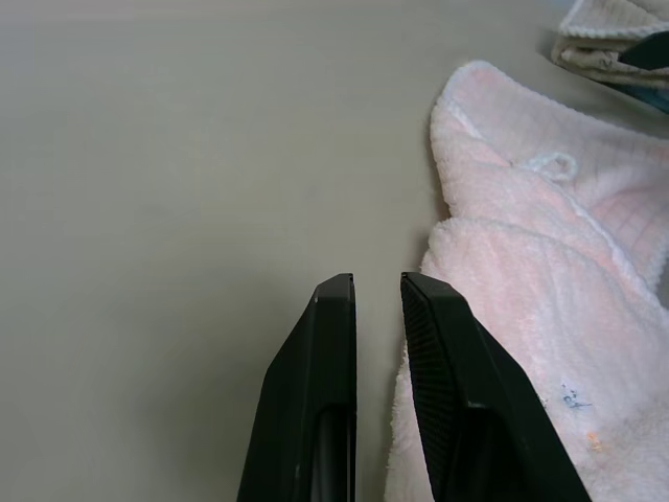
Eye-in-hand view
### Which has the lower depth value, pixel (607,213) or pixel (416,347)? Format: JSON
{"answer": "pixel (416,347)"}

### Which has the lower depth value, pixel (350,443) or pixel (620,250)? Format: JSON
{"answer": "pixel (350,443)"}

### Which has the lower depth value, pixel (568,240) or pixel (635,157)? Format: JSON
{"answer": "pixel (568,240)"}

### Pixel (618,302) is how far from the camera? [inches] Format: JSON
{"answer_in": 6.9}

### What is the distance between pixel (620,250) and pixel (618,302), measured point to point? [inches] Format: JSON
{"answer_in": 1.5}

